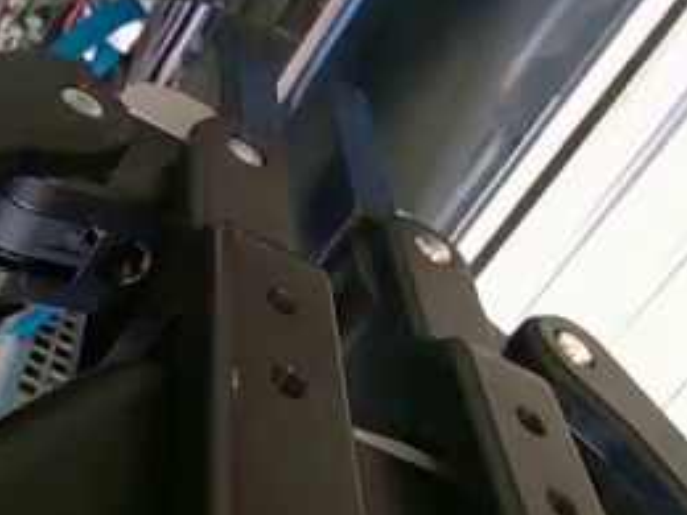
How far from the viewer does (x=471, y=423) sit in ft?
0.323

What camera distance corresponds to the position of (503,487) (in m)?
0.091

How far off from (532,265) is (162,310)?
328 mm

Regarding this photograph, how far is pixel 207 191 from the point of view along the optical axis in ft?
0.375

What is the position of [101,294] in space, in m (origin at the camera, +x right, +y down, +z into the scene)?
(-0.026, 0.004, 0.113)

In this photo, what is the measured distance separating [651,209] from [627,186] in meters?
0.014

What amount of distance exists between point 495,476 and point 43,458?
0.038 m

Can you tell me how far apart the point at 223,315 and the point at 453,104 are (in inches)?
6.97

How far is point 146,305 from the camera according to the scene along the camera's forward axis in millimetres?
107

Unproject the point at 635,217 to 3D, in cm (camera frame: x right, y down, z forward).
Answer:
(10.9, -1.6, 40.7)

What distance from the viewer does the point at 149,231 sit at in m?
0.112

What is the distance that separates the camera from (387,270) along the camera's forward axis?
0.129m

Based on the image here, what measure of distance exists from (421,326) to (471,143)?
130mm

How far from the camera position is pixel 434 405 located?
106 millimetres

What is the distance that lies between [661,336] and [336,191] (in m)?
0.323

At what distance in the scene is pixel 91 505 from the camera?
0.253 feet

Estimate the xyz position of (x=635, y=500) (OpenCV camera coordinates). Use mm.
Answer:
(30, 25, 114)

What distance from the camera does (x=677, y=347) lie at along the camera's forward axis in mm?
438
